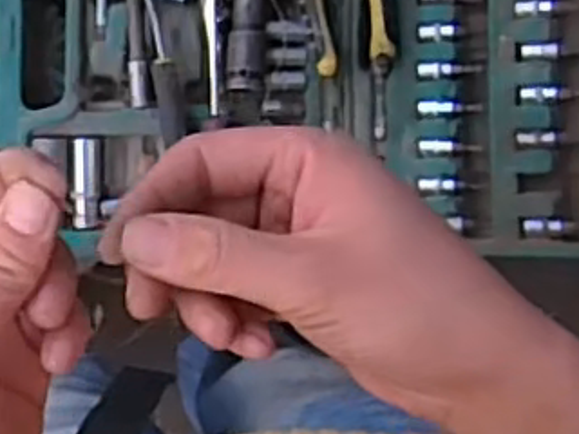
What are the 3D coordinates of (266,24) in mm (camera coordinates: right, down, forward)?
(-13, -110, 591)

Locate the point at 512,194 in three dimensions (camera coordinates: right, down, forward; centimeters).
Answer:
(12.2, -1.3, 58.3)

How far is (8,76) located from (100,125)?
5.8 cm

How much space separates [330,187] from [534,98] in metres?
0.284

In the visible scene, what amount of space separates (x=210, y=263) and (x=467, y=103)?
31.3cm

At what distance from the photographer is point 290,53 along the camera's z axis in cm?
59.5

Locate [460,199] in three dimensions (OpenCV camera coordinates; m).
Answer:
(0.096, -0.011, 0.599)

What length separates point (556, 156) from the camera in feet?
1.899

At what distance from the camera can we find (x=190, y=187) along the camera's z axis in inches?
13.11

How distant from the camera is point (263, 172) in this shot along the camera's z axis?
334 mm

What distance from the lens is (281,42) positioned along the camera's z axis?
1.932 ft

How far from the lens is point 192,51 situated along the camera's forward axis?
2.000ft

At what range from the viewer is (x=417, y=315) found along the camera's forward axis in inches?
12.24

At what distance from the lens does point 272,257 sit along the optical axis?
31.6cm

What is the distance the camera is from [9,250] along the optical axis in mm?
306
